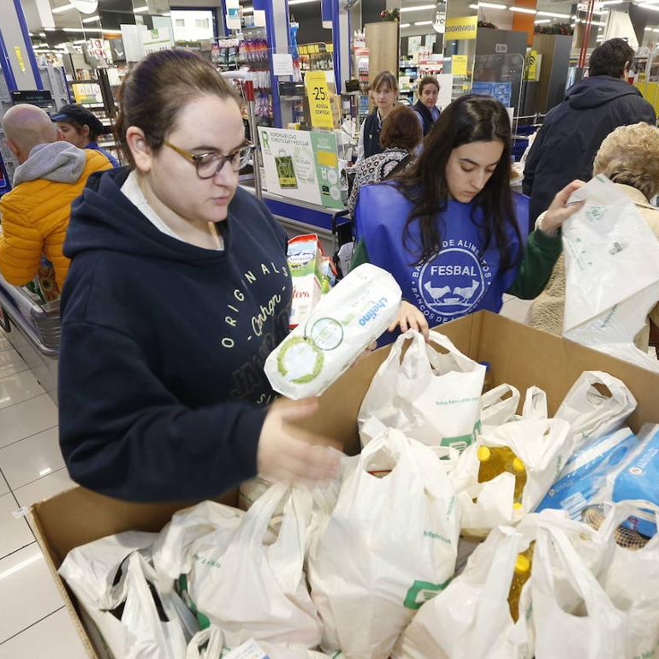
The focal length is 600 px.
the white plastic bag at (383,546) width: 23 cm
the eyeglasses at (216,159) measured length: 15 cm
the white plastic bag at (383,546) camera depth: 95 cm
